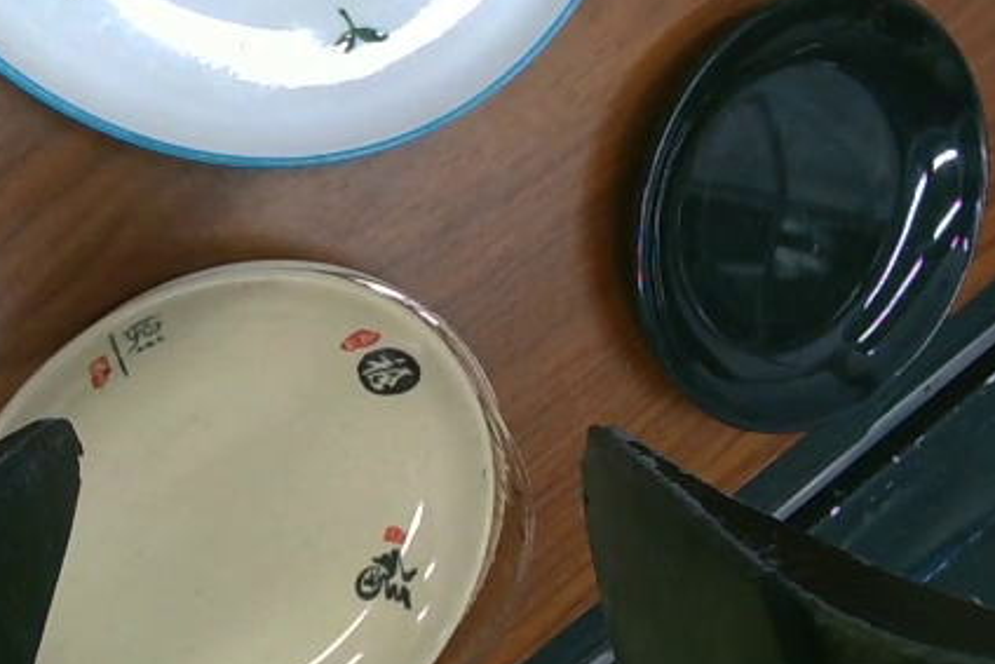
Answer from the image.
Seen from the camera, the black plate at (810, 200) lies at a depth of 12 in.
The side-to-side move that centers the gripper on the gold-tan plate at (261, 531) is 1 in left.
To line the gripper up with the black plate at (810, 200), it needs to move 6 in right.
